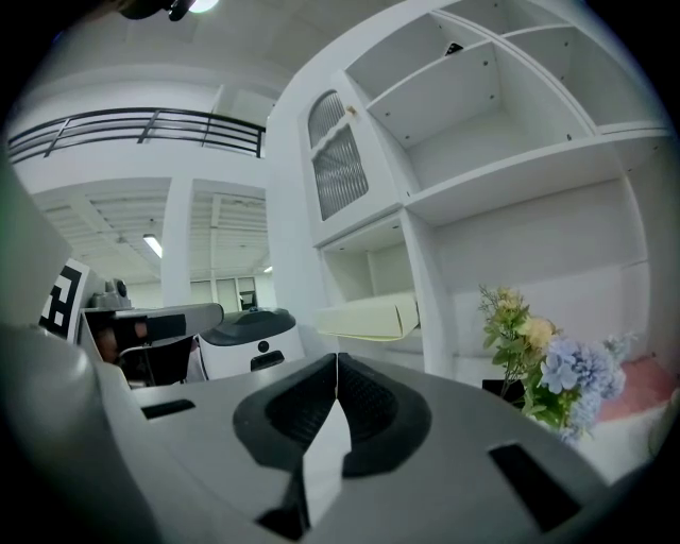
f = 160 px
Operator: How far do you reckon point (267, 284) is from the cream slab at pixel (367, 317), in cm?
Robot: 595.6
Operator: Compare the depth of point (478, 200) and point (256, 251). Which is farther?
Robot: point (256, 251)
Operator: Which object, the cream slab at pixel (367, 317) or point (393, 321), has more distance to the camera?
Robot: cream slab at pixel (367, 317)
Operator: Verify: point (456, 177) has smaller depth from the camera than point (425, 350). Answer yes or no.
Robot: Yes
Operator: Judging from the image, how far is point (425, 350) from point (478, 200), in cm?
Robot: 34.3
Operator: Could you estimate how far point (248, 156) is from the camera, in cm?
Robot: 142.7
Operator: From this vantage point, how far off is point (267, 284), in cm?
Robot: 557.3
